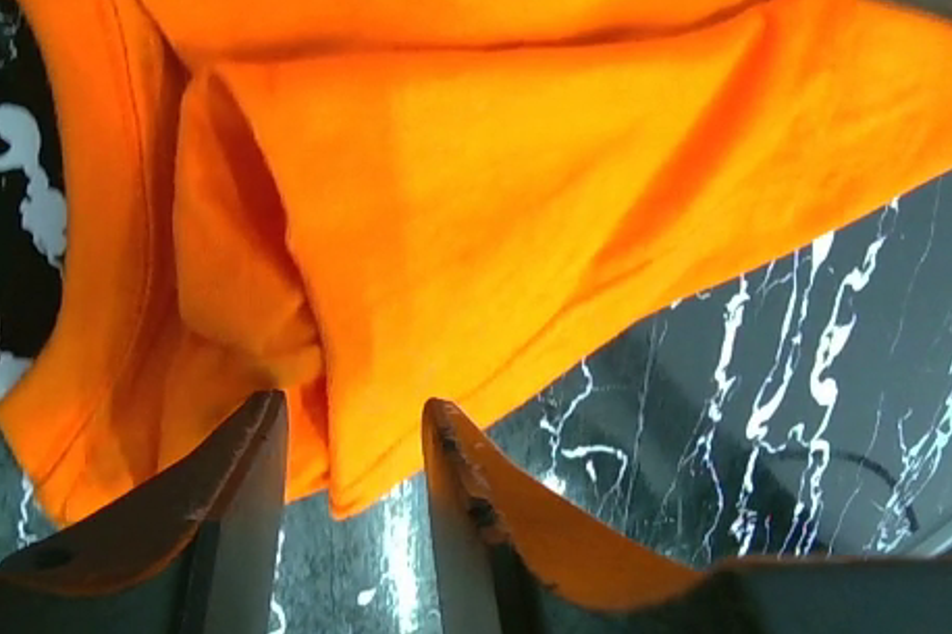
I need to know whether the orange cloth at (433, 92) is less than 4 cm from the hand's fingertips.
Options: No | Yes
No
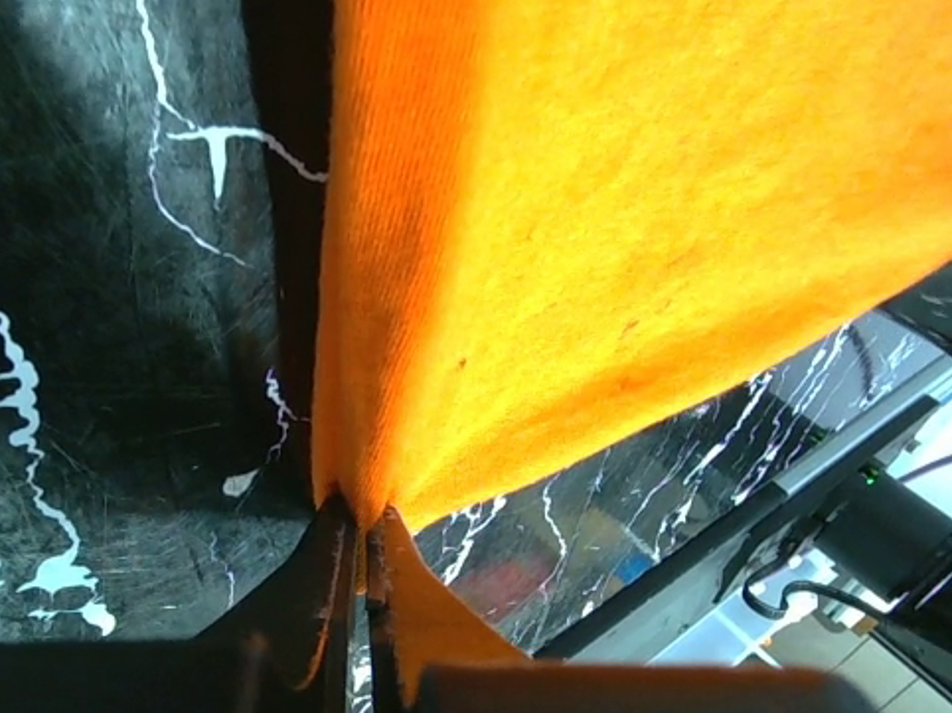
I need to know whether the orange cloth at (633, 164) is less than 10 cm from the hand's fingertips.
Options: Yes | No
Yes
